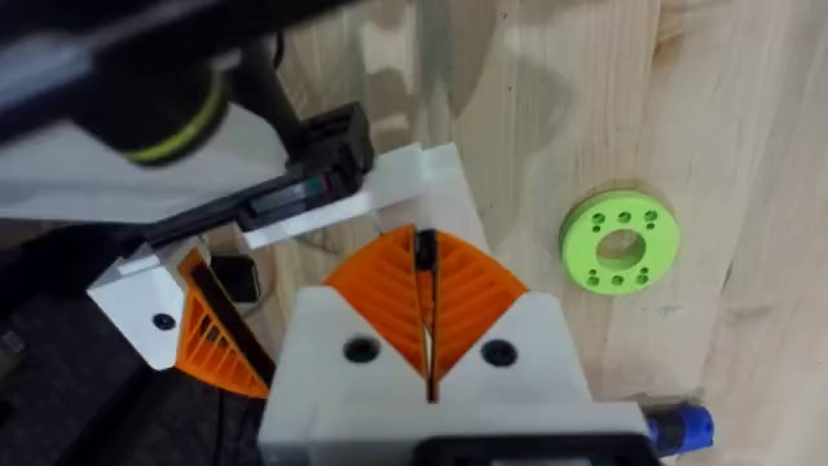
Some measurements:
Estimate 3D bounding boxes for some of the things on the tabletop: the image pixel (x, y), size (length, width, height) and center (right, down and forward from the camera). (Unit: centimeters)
green plastic ring: [651, 255]; [8.7, 8.6, 2.1]; [15.8, 0.5, 37.2] cm

